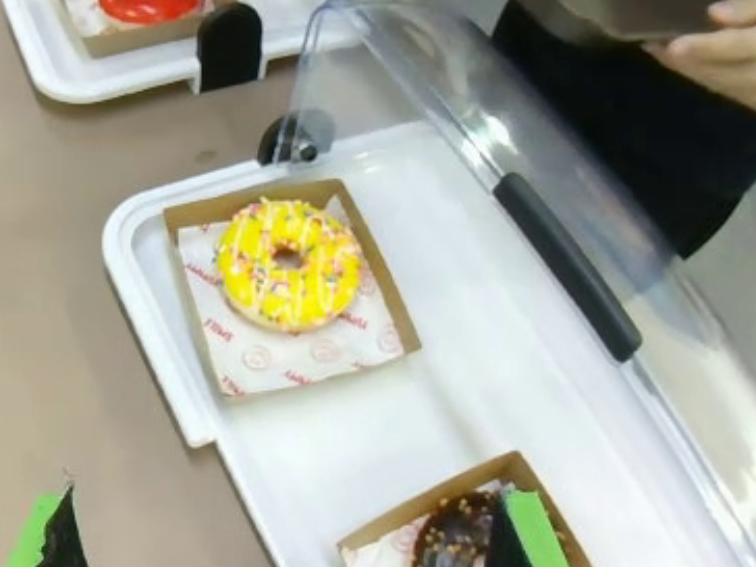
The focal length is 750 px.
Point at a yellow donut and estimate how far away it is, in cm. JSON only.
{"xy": [289, 262], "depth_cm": 47.9}
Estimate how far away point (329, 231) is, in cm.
49.0
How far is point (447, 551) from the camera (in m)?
0.381
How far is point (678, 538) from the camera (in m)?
0.432
